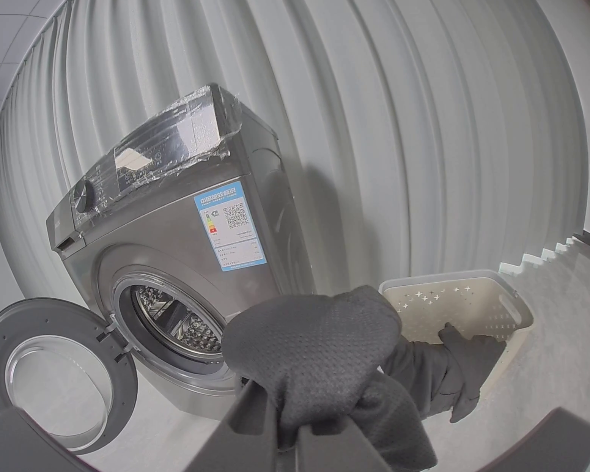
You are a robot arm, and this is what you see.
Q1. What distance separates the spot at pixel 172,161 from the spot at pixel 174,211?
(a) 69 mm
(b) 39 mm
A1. (a)

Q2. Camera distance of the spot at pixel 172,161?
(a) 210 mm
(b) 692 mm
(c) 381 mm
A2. (a)

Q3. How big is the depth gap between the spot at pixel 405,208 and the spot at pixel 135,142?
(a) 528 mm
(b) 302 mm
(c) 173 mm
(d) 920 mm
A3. (a)

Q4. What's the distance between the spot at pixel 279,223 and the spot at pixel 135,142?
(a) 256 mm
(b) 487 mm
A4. (a)

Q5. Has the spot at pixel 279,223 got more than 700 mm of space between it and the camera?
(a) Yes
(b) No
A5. (b)

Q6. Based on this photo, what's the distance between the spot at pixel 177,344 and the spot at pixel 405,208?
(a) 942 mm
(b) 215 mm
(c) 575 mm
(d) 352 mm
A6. (a)

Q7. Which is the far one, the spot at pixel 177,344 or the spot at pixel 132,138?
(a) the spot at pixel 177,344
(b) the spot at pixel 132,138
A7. (a)

